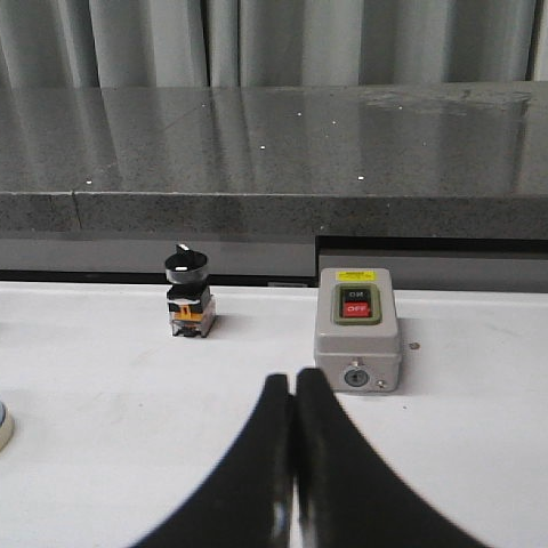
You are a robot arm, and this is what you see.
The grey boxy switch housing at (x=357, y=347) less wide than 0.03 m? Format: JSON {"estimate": false}
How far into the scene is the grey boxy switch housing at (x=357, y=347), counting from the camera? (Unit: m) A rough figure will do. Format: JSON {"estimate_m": 0.38}
